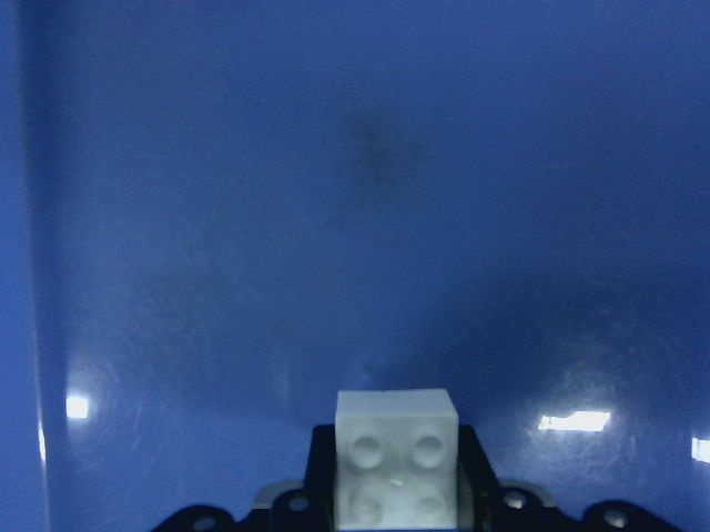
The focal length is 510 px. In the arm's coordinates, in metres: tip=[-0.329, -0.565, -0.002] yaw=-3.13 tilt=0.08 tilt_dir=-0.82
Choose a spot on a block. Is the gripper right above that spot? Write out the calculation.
Block: pixel (397, 435)
Spot straight below the gripper: (397, 452)
Error right in the picture: about 0.000 m
Error up in the picture: about 0.012 m
Picture right, in the arm's axes = (cos(yaw), sin(yaw)) = (cos(-3.13), sin(-3.13)) = (-1.000, -0.012)
Picture up, in the arm's axes = (-sin(yaw), cos(yaw)) = (0.012, -1.000)
Move = error right * picture right + error up * picture up = 0.000 * (-1.000, -0.012) + 0.012 * (0.012, -1.000) = (0.000, -0.012) m
Goal = tip + move = (-0.329, -0.565) + (0.000, -0.012) = (-0.329, -0.577) m
Distance to move = sqrt(0.000^2 + (-0.012)^2) = 0.012 m
Lined up (within 0.02 m)? 0.012 < 0.02, so yes
